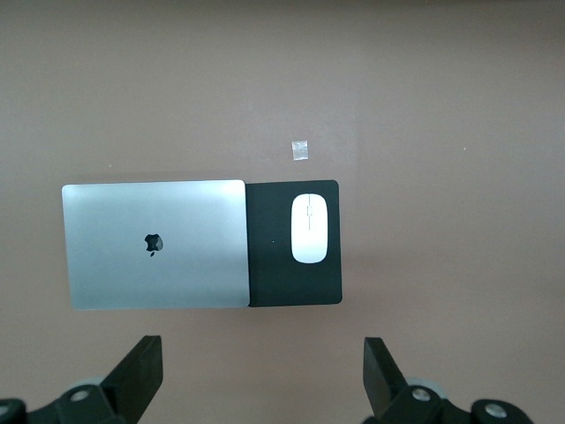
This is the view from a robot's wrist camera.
From where this photo was taken, how far away is the laptop at (154, 245)? In millimeters, please.
Answer: 558
depth from camera for the mouse at (310, 228)
In millimeters, please.
Answer: 561
Let me know whether the surface at (409, 357) is farther from the camera than 300 mm. Write 1 for yes and 0 for no.
Answer: 1
dist the laptop at (154, 245) to the mouse at (310, 228)? In millimeters, please.
Answer: 255
Depth of the surface at (41, 141) from the viewer? In millimeters, please.
Answer: 562
Depth to the surface at (244, 168), please. In millimeters, please.
Answer: 558
